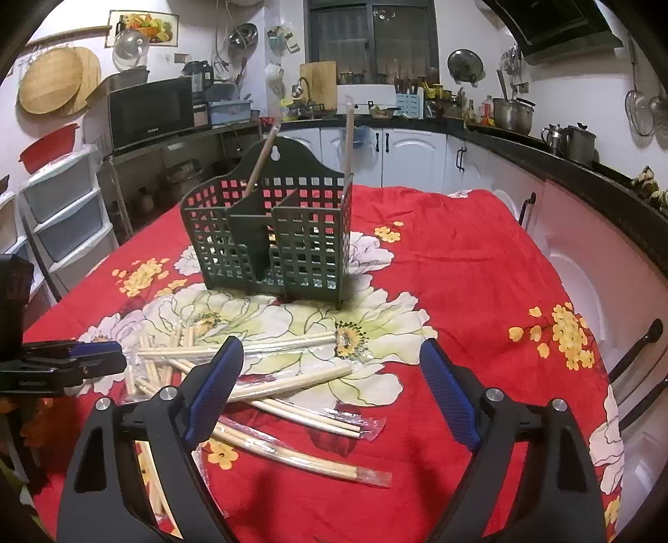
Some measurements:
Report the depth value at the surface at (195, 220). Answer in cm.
24.2 centimeters
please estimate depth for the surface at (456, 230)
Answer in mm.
377 millimeters
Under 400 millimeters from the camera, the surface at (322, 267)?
Yes
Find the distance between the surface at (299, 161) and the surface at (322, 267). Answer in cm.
11.9 centimeters
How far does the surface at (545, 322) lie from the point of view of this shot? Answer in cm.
19.7 centimeters
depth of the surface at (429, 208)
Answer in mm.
447 millimeters
